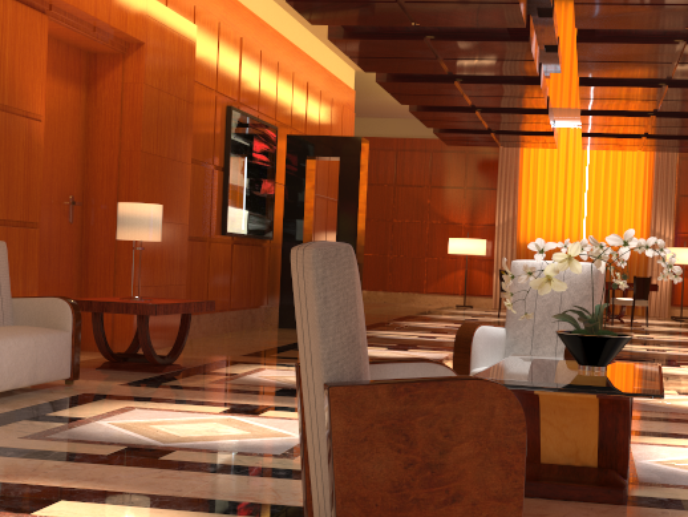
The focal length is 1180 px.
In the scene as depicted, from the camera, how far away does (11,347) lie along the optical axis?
6.96 metres

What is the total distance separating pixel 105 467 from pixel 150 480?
1.11ft

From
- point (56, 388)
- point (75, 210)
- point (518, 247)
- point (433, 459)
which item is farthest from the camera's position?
point (518, 247)

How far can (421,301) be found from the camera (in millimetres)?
26549

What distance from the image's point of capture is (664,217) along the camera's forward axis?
996 inches

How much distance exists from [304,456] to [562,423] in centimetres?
131

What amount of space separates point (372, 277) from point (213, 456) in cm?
2146

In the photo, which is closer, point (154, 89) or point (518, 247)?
point (154, 89)

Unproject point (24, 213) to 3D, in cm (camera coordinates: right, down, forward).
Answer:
(-233, -33, 873)

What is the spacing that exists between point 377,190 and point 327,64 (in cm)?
866

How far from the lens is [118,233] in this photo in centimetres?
896

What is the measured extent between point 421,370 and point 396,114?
22528 millimetres

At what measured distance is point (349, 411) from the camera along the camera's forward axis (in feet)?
10.4

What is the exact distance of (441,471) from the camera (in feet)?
10.6

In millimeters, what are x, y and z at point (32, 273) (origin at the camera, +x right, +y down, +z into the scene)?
(-2320, 112, 8881)

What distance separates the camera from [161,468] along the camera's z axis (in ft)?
16.3

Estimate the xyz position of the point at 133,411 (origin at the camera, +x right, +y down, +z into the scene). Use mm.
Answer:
(-1195, 870, 6723)

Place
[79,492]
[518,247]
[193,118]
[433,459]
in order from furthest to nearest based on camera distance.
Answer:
[518,247], [193,118], [79,492], [433,459]

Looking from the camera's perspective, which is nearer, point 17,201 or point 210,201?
point 17,201

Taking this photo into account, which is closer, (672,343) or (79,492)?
(79,492)

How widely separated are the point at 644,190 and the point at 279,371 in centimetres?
1762

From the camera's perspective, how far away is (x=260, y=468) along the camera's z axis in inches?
200

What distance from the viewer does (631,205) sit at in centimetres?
2548
